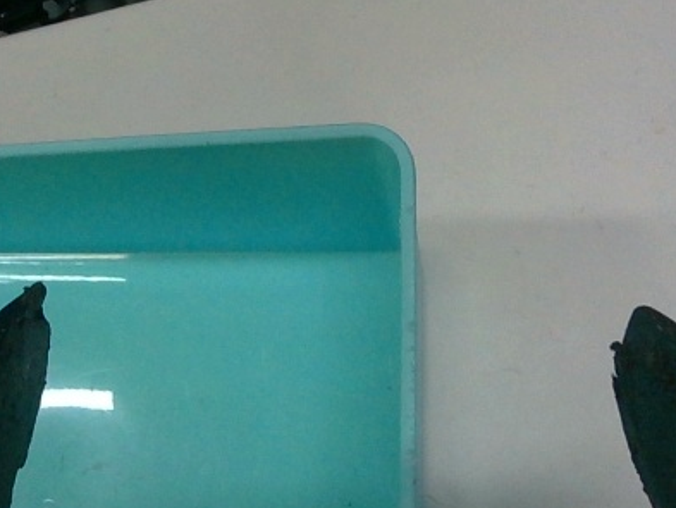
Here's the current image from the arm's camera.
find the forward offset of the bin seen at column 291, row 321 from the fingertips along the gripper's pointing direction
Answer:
approx. 13.2 centimetres
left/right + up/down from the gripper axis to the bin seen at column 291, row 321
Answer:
0.2 centimetres left, 12.5 centimetres down
